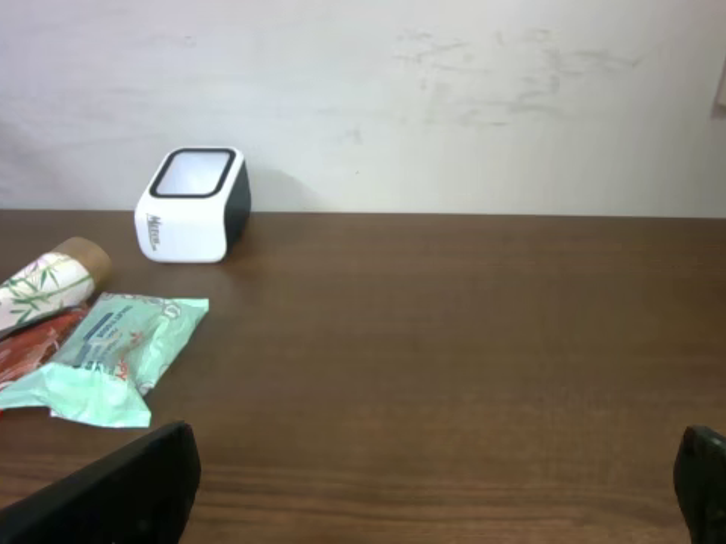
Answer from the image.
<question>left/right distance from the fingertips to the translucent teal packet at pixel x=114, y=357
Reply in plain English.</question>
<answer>Laterally, the translucent teal packet at pixel x=114, y=357 lies away from the gripper tips by 21 centimeters to the left.</answer>
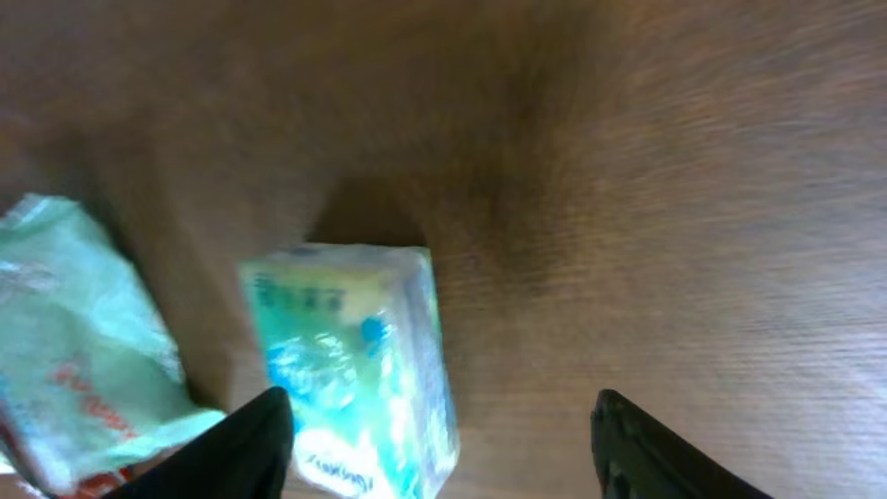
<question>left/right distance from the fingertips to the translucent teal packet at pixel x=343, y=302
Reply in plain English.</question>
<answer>Laterally, the translucent teal packet at pixel x=343, y=302 lies away from the gripper tips by 2 centimeters to the left.</answer>
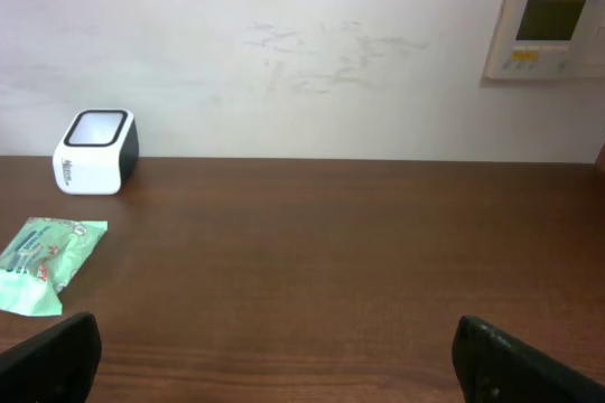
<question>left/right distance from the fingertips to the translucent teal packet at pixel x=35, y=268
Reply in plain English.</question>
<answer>Laterally, the translucent teal packet at pixel x=35, y=268 lies away from the gripper tips by 21 centimeters to the left.</answer>
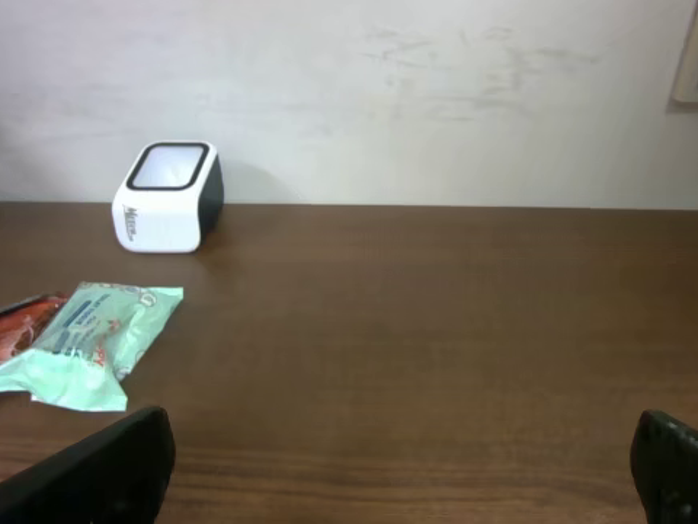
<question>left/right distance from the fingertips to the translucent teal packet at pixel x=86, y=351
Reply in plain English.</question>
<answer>Laterally, the translucent teal packet at pixel x=86, y=351 lies away from the gripper tips by 21 centimeters to the left.</answer>
